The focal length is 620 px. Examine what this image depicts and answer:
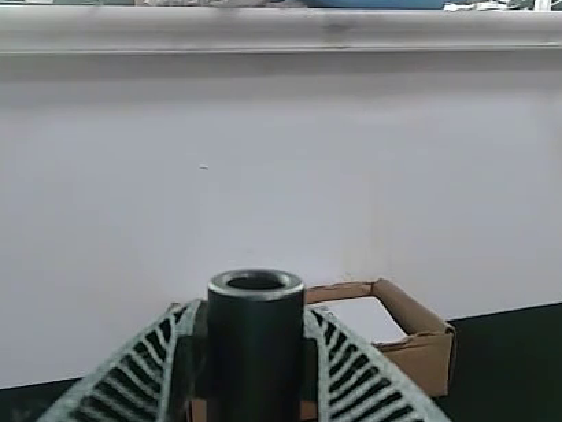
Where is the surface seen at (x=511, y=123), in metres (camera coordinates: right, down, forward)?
(0.197, -0.074, 0.538)

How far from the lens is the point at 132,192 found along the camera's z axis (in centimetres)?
45.7

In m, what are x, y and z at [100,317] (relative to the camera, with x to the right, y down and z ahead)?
(-0.138, 0.081, 0.474)

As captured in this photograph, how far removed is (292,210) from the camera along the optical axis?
0.498m

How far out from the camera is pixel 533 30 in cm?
48.2

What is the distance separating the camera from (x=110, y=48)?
1.269 ft

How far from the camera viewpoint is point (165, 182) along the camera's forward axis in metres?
0.462

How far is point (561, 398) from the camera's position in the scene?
1.416 ft

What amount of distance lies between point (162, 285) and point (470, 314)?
0.285 meters

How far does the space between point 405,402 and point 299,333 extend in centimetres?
3.1

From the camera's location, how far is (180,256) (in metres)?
0.481

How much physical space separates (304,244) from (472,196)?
0.515ft

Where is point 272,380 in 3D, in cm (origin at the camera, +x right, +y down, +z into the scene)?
(-0.2, 3.3, 12.2)

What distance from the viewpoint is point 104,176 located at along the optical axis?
1.468ft

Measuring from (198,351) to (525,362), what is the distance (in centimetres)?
42.6

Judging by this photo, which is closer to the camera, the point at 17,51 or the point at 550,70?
the point at 17,51

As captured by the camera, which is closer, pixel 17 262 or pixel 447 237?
pixel 17 262

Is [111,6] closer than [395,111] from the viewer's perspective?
Yes

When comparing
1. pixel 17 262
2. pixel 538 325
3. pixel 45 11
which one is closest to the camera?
pixel 45 11

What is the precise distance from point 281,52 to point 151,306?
21.7 centimetres

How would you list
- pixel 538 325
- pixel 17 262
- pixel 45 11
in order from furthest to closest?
pixel 538 325, pixel 17 262, pixel 45 11

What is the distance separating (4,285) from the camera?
44.6cm

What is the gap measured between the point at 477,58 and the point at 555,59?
0.080 m
